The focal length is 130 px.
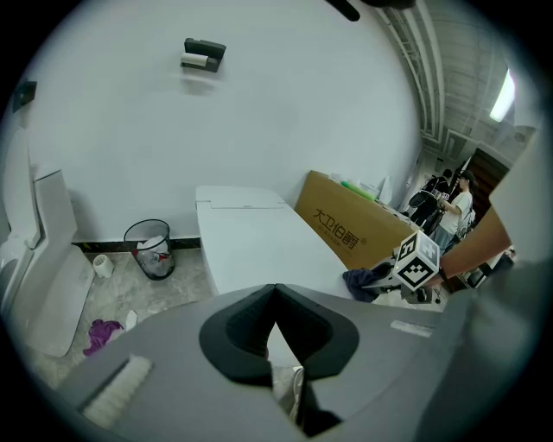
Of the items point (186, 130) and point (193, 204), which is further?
point (193, 204)

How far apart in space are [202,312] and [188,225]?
0.83 meters

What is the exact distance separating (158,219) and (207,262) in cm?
60.8

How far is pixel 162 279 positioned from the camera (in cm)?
55.4

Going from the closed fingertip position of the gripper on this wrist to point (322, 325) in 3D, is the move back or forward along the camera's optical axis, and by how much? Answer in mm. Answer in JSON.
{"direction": "back", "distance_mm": 54}

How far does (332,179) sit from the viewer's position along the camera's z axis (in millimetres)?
762

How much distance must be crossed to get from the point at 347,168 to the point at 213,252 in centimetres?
125.9

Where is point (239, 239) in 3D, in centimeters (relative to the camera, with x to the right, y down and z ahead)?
(-9.6, 5.0, 33.4)

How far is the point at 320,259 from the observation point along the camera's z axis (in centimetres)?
36.8

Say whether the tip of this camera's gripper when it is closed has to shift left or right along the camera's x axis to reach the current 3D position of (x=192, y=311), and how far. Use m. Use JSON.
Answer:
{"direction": "left", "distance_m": 0.056}

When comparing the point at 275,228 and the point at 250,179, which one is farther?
the point at 250,179

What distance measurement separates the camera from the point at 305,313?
6.9 centimetres

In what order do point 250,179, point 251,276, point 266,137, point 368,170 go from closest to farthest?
point 251,276 < point 266,137 < point 250,179 < point 368,170

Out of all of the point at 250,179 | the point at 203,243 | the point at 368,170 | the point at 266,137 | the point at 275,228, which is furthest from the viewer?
the point at 368,170

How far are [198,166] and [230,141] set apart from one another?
0.20 metres

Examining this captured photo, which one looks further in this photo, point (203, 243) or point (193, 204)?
point (193, 204)

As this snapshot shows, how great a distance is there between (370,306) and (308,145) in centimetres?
90.8

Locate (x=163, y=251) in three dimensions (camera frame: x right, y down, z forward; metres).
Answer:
(-0.620, 0.172, 0.577)

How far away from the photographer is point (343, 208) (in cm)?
68.4

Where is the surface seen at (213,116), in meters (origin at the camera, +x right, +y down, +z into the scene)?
(-0.284, -0.480, 0.467)

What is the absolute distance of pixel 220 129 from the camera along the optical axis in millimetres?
517

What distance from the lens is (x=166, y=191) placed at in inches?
21.67

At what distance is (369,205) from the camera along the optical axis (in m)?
0.56

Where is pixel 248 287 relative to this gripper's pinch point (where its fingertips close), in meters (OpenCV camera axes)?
(-0.062, 0.077, 0.126)

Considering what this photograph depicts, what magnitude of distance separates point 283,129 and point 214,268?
29.61 inches

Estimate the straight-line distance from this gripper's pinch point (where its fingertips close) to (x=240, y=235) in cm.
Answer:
26.1

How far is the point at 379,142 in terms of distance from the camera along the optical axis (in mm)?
1052
